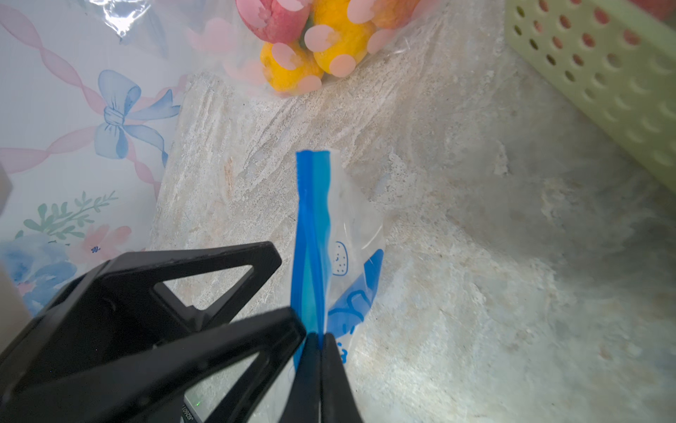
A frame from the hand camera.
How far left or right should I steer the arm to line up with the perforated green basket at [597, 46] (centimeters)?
12.9 cm right
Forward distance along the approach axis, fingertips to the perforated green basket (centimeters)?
7.2 cm
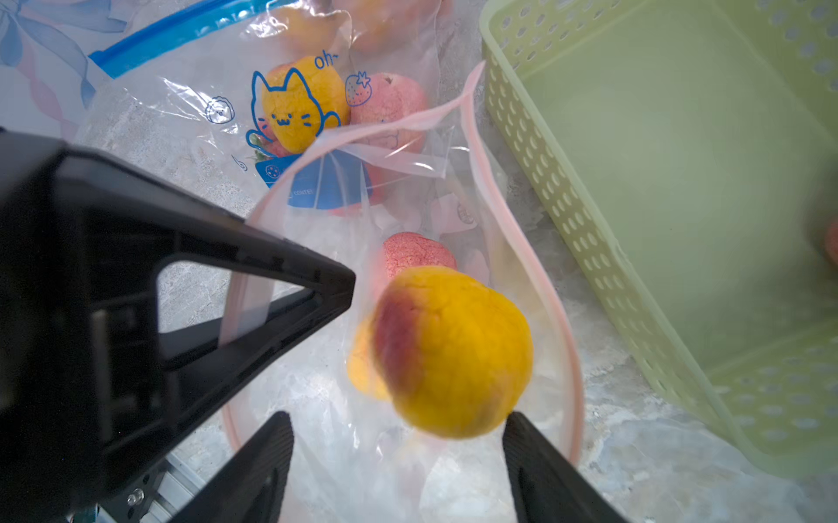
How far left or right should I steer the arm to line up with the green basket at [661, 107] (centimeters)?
22.2 cm right
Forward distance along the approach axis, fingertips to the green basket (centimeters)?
21.9 cm
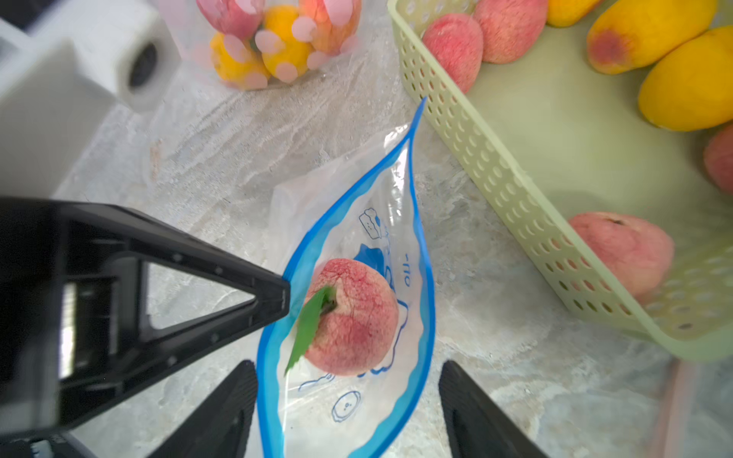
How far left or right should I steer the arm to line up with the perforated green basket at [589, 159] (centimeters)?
21.4 cm right
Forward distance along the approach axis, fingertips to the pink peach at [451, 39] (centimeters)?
20.3 cm
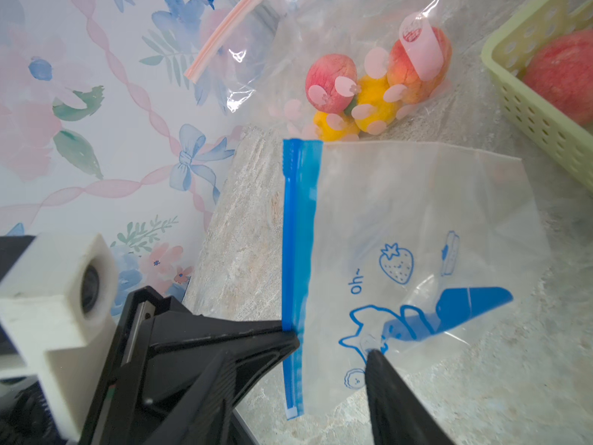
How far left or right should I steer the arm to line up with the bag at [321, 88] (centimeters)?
1.9 cm right
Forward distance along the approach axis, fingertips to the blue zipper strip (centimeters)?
4.2 cm
